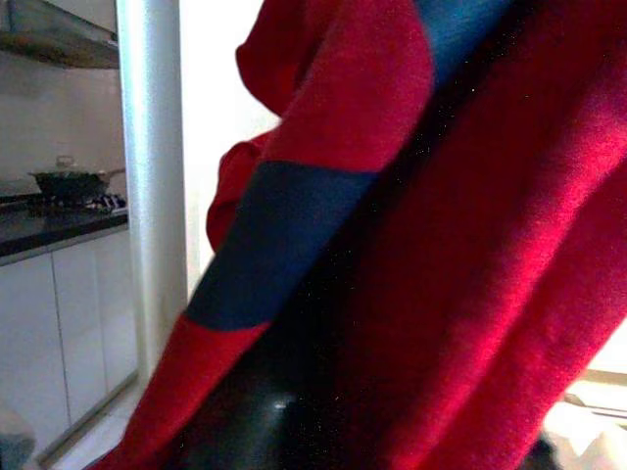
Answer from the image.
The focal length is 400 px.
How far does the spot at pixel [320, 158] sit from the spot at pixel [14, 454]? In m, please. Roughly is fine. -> 0.27 m.
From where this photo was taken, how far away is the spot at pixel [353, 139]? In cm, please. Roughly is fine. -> 5 cm.
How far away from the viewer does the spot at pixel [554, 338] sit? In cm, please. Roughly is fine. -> 6 cm.
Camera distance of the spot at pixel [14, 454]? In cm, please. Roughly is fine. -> 22 cm.
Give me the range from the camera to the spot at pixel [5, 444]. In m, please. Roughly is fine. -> 0.22 m.
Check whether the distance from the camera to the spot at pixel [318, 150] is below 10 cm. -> Yes.
